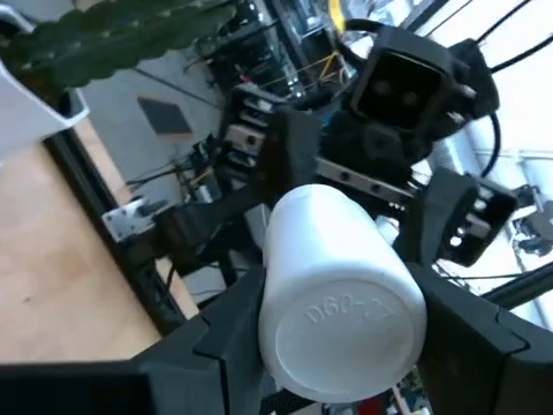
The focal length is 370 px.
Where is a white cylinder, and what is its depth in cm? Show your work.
Pixel: (343, 309)
Edge pixels: (264, 293), (421, 293)
Size in the image = 421 - 264 = 157 px
Physical size: about 3.5 cm
Distance = focal length * physical size / size in the image = 370 * 3.5 / 157 = 8.2 cm
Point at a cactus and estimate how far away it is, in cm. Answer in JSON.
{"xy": [100, 39], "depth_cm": 36.8}
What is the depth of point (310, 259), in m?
0.09
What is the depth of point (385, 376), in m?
0.09
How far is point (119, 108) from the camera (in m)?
3.29
